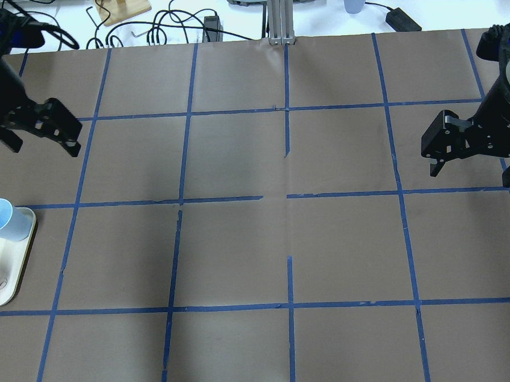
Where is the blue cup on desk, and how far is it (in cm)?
(352, 5), 118.8 cm
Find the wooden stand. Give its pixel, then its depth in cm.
(111, 11), 125.9 cm
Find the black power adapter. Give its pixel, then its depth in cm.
(212, 30), 118.6 cm
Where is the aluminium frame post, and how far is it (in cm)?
(280, 11), 97.0 cm
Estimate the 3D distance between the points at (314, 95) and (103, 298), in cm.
67.0
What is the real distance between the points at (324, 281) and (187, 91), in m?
0.599
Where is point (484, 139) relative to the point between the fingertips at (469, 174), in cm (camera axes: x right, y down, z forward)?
-2.4, -3.2, -8.5
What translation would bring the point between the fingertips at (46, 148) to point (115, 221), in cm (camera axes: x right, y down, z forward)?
-2.2, 12.2, 29.7
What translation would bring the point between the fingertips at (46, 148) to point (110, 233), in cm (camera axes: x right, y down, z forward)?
-2.9, 14.6, 28.8
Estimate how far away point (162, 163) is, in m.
0.944
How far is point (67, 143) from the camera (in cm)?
54.8
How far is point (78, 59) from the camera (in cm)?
109.3
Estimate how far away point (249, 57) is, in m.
1.056
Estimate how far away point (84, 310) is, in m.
0.802
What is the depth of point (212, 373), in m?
0.743
